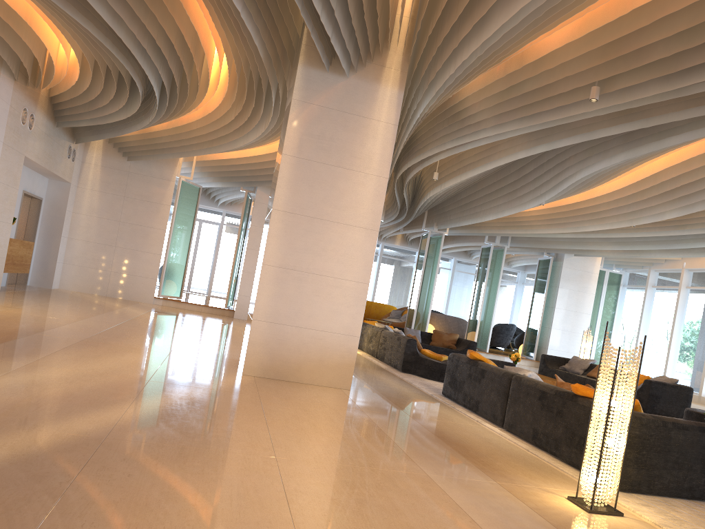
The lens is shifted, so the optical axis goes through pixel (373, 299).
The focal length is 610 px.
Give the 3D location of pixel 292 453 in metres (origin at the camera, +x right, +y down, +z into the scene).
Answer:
(-0.52, 0.99, 3.92)

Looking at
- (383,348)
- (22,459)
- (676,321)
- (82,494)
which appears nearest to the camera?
(82,494)

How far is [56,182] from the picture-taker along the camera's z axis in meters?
14.7

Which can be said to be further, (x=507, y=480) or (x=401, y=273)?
(x=401, y=273)

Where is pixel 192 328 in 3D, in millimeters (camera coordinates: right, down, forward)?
(-3293, 529, 11095)

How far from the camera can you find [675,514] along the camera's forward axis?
13.3ft

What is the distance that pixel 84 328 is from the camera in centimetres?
832

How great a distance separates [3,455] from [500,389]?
15.2 feet

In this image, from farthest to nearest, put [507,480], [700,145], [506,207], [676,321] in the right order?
1. [676,321]
2. [506,207]
3. [700,145]
4. [507,480]

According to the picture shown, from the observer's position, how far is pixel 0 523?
7.36 feet

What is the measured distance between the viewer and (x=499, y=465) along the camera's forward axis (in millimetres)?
4637

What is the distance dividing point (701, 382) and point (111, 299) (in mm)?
14921

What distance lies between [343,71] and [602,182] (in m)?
6.21

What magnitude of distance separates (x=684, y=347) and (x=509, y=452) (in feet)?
44.4

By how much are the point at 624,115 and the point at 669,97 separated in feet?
3.62

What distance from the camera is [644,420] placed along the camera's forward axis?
4418 mm

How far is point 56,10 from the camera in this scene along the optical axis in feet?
23.7

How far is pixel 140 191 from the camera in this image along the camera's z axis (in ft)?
51.6

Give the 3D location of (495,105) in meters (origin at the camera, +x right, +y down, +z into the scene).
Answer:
(1.55, -2.47, 7.78)

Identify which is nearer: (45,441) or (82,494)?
(82,494)

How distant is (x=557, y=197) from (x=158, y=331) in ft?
25.4

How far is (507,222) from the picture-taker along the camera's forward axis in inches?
630

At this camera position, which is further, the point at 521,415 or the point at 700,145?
the point at 700,145
